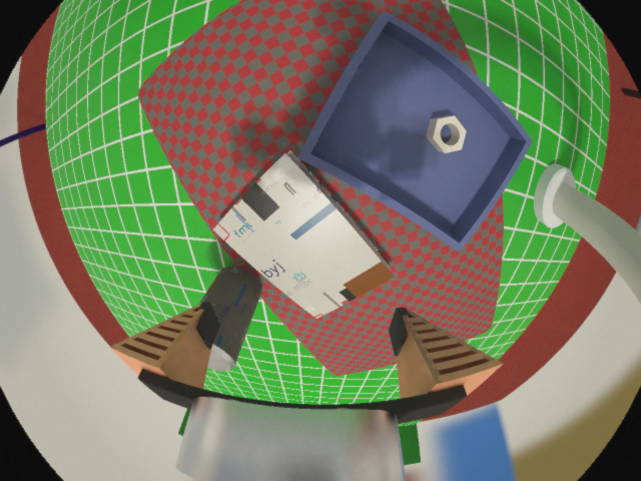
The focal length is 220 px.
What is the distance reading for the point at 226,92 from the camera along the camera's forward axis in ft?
0.545

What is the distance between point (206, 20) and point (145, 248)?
0.330m

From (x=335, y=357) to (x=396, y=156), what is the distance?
35.0 centimetres

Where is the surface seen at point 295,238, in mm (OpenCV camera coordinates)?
(-25, -2, 218)

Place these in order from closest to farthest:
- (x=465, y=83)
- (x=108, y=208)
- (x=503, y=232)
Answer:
(x=465, y=83), (x=503, y=232), (x=108, y=208)

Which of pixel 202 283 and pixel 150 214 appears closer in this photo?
pixel 150 214

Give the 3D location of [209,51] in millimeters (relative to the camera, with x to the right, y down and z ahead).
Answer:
(-111, -190, 141)

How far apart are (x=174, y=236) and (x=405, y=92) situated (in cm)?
32.5

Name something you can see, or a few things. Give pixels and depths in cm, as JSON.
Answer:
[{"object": "tray", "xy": [399, 126], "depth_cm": 17.3}, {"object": "can", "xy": [232, 313], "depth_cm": 21.0}, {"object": "nut", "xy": [455, 135], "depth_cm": 16.2}, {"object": "book", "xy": [302, 239], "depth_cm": 21.8}]

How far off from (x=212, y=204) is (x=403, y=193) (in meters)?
0.208

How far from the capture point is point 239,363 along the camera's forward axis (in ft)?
1.395

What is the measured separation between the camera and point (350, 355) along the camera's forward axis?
1.187ft

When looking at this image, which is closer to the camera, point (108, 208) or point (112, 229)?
point (108, 208)

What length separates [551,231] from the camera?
0.683 ft

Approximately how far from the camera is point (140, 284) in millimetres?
324

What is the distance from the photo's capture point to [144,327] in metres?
0.418

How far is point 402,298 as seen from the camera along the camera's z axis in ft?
0.920

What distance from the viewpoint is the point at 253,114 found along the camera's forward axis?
0.178m
